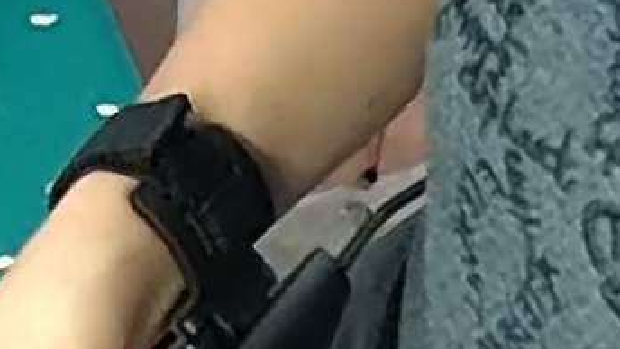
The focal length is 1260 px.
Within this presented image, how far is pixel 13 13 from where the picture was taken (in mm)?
653

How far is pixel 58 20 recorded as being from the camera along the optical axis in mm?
657

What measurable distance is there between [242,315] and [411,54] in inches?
3.69

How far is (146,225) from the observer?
306mm

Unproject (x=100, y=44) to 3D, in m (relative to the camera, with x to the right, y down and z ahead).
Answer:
(-0.111, -0.069, 0.659)

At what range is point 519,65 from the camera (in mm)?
231

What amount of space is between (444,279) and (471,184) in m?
0.034

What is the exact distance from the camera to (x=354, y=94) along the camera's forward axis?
0.363 metres

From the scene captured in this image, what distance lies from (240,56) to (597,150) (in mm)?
144

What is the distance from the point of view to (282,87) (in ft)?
1.142

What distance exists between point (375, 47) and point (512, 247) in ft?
0.447

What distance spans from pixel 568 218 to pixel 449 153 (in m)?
0.033

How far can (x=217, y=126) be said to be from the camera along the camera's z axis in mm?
328

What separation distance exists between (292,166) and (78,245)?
77 millimetres

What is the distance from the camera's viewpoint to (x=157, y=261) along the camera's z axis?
0.309m

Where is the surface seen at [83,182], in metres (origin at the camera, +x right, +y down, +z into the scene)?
(-0.057, 0.002, 0.314)

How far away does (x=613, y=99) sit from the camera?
217 mm

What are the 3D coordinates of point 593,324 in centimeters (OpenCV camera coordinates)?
(5.0, 2.6, 22.6)
